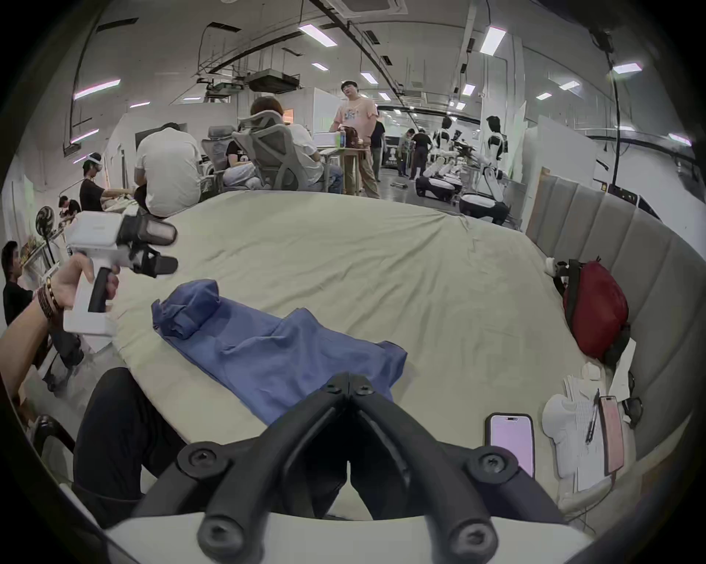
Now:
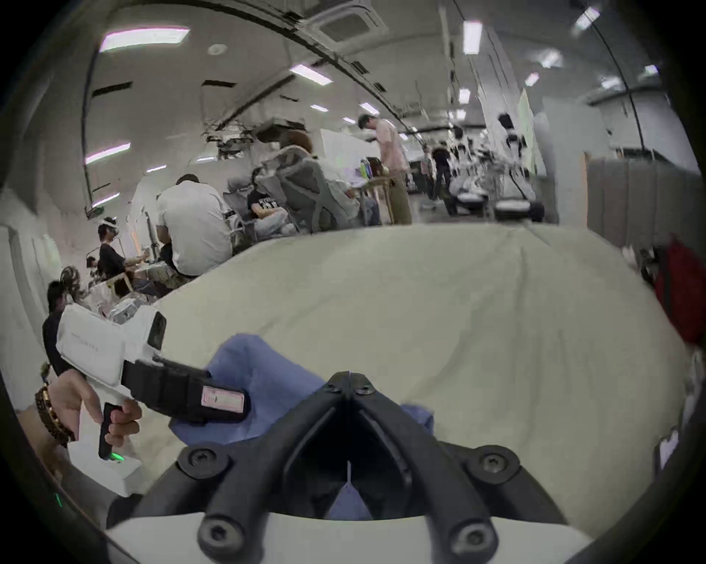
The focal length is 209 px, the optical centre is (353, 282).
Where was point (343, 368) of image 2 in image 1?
[252, 284]
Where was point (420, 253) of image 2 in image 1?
[350, 220]
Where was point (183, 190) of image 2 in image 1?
[164, 137]
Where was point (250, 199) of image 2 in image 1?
[229, 149]
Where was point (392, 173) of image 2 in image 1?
[366, 147]
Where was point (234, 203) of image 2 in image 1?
[211, 150]
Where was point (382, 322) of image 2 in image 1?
[290, 262]
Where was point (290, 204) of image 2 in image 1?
[259, 160]
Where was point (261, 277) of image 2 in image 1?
[219, 222]
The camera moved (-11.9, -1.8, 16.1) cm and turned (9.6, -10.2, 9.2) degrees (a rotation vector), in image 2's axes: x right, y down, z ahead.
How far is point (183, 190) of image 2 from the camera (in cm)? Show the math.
Match in image 1: (164, 137)
Lens distortion: too large to triangulate
Estimated depth ≈ 96.1 cm
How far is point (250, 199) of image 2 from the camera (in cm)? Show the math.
Match in image 1: (229, 149)
Lens distortion: too large to triangulate
Estimated depth ≈ 185.0 cm
